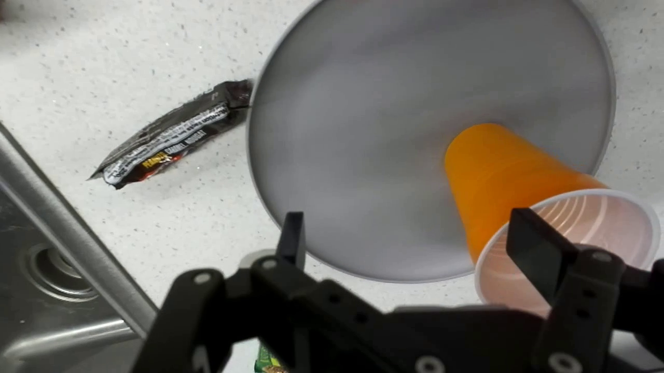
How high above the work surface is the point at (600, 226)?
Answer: Around 9.3 cm
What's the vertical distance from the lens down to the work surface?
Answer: Around 26.8 cm
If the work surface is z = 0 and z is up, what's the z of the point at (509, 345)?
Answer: Around 21.6 cm
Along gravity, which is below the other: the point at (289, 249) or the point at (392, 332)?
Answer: The point at (289, 249)
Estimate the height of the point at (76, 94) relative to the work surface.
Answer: Around 0.0 cm
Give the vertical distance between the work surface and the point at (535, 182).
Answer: Around 10.4 cm
